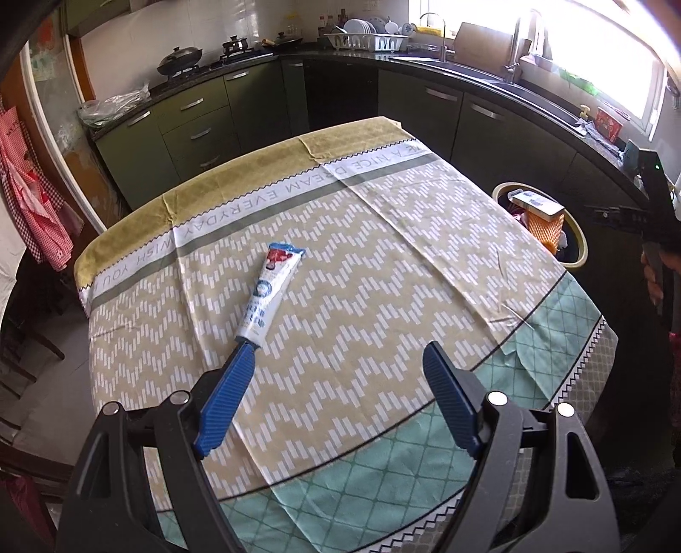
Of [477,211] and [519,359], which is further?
[477,211]

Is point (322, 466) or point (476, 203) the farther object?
point (476, 203)

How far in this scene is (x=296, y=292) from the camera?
0.812 feet

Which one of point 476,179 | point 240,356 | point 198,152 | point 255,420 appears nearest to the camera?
point 240,356

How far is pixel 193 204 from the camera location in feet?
1.102

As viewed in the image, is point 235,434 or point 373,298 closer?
point 235,434

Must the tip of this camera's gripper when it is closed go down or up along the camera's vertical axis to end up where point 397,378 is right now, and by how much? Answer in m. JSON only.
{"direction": "down", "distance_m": 0.045}

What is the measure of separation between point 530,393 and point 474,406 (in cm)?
17.9

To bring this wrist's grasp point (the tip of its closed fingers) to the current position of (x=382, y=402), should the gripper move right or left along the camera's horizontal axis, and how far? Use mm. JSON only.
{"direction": "right", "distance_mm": 35}

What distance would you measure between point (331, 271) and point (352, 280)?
0.076ft

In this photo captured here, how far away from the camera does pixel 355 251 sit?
0.274 m

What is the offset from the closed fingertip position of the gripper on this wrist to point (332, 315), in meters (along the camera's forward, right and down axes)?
(0.101, -0.005, -0.002)

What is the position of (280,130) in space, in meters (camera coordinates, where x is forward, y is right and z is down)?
(1.606, -0.406, -1.042)

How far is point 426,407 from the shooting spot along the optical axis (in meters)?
0.181

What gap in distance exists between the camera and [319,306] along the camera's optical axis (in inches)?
9.38

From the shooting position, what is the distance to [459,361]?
0.200 metres

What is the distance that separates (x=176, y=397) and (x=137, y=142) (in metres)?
1.676

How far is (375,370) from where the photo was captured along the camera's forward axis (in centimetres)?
20.2

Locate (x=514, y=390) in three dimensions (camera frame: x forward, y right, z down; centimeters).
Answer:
(17.8, 15.6, 9.9)

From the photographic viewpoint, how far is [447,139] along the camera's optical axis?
77.2cm

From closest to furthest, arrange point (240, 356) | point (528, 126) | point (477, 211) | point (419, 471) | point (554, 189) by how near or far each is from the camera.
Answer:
point (240, 356) → point (419, 471) → point (477, 211) → point (528, 126) → point (554, 189)

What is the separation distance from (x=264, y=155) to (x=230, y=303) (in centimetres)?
25.1

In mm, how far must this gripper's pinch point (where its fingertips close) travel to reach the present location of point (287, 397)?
94

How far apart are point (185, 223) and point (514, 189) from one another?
60.0 centimetres

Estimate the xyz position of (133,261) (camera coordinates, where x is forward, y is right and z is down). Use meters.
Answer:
(0.285, -0.288, -0.024)

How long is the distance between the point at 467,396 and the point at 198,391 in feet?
0.301

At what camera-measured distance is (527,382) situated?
180mm
